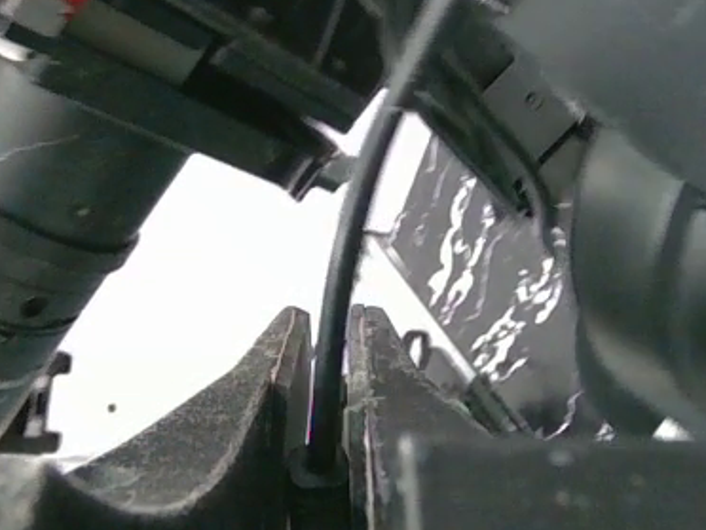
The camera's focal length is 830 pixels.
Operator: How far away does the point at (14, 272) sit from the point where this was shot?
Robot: around 176mm
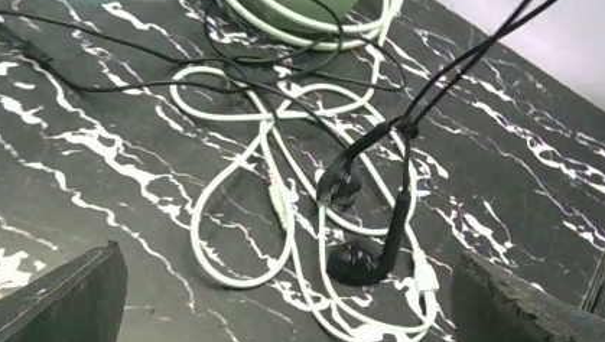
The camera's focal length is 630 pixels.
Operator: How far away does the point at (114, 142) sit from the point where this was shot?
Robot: around 398mm
